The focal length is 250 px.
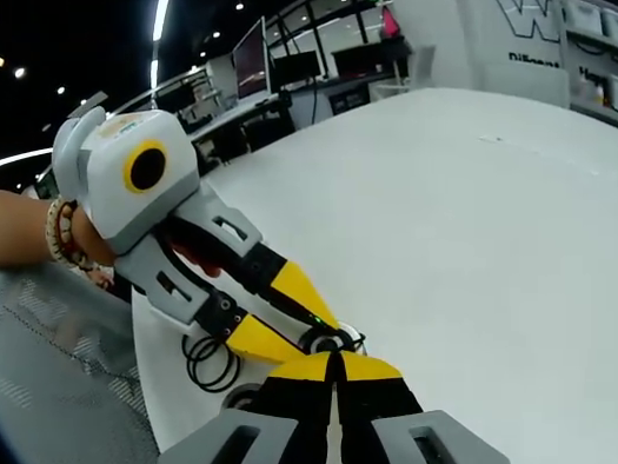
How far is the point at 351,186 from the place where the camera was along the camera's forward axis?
12.20 inches

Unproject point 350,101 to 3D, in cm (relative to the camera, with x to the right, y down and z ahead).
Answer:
(34.0, -114.7, 195.8)

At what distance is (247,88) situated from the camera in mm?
713

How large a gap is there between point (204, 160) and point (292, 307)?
3778 millimetres

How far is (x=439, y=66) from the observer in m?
1.46

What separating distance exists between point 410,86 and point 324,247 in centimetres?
196.1

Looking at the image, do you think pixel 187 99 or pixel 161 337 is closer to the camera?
pixel 161 337

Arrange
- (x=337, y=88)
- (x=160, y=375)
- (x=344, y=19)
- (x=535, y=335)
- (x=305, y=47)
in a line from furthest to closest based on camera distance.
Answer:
1. (x=305, y=47)
2. (x=344, y=19)
3. (x=337, y=88)
4. (x=160, y=375)
5. (x=535, y=335)

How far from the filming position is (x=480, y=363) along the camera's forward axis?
0.349 feet

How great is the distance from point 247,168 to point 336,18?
395.4 centimetres

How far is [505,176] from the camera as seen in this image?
236mm

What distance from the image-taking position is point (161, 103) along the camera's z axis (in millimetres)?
2707

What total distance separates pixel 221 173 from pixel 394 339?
50.4 cm

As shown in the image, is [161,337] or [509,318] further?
[161,337]

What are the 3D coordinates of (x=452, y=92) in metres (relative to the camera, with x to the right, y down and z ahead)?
(0.511, -0.514, 0.693)

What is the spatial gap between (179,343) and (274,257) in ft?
0.45

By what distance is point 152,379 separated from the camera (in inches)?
6.29

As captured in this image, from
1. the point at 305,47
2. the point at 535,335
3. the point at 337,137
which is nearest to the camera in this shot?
the point at 535,335

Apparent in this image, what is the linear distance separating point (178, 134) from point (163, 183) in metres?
0.03

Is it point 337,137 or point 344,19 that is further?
point 344,19

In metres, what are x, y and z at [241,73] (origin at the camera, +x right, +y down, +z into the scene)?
(-0.252, -0.553, 0.729)

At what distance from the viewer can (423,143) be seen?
36.6cm

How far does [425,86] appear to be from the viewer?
1602mm
